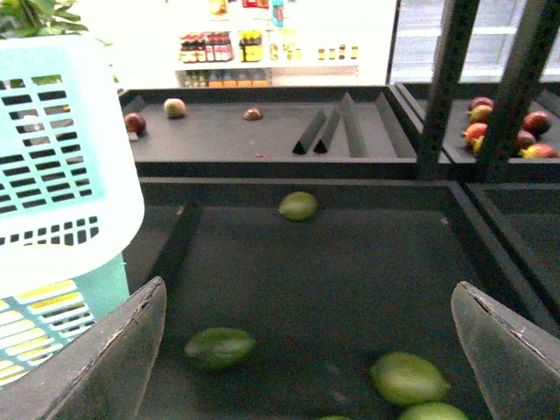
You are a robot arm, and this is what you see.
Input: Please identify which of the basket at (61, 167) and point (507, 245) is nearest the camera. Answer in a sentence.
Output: The basket at (61, 167) is closest.
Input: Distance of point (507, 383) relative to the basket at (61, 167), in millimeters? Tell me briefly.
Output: Just about 427 millimeters.
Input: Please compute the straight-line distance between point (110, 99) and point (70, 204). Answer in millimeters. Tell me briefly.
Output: About 203 millimeters apart.
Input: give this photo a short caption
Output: robot gripper over a store produce display
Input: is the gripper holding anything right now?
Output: no, nothing
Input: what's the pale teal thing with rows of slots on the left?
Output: a stack of plastic baskets
